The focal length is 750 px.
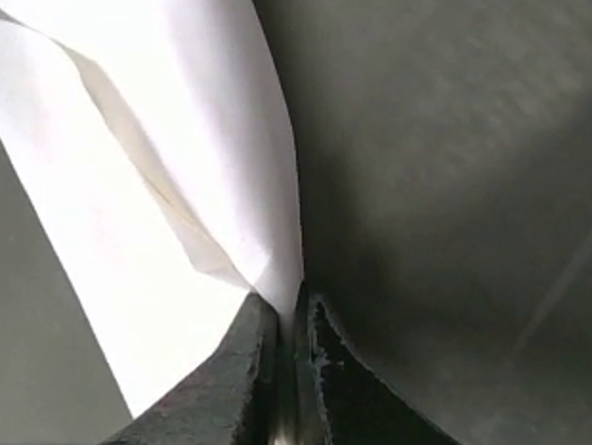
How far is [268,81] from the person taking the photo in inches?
5.15

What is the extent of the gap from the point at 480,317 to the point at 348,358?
35 millimetres

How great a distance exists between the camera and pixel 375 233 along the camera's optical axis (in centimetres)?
13.7

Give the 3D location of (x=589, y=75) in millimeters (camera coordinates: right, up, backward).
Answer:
(42, 21, -104)

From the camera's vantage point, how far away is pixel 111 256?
0.17m

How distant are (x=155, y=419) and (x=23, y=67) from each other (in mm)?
105

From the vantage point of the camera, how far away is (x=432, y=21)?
0.378 feet

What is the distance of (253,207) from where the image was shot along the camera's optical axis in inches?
5.30

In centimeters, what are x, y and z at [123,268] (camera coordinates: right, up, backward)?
(-3.9, -1.0, -16.8)

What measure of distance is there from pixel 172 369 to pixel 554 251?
9.3cm

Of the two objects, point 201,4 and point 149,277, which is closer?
point 201,4

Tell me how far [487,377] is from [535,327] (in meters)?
0.01

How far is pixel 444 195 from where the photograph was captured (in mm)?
125

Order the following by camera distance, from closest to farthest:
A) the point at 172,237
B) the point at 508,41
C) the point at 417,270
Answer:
the point at 508,41, the point at 417,270, the point at 172,237

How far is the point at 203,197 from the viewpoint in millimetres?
141

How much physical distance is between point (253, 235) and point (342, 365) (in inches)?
1.62

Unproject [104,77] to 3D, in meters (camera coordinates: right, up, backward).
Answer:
(-0.038, 0.029, -0.147)

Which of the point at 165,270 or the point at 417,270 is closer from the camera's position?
the point at 417,270

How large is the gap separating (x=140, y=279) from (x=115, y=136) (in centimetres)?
3.4

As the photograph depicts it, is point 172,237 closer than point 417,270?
No

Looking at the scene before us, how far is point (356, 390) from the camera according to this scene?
0.09 metres

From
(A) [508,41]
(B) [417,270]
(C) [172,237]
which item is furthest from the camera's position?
(C) [172,237]

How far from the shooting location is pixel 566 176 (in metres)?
0.11
